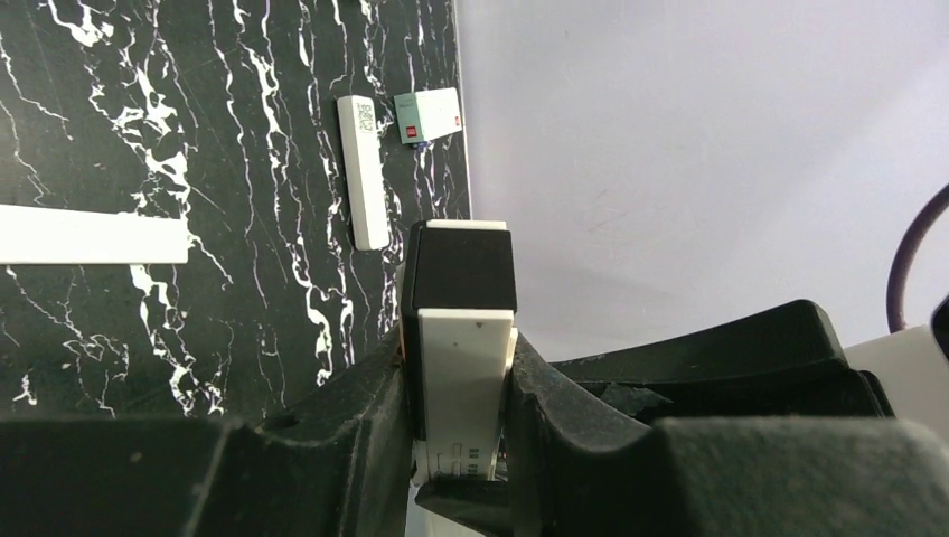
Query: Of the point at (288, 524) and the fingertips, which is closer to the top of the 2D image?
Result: the fingertips
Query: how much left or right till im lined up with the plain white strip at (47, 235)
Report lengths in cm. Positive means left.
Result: +21.4
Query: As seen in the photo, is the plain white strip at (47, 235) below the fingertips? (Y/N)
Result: N
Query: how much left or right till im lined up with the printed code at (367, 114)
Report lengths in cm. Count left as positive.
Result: +9.4
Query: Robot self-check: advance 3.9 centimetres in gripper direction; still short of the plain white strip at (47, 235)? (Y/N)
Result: Y
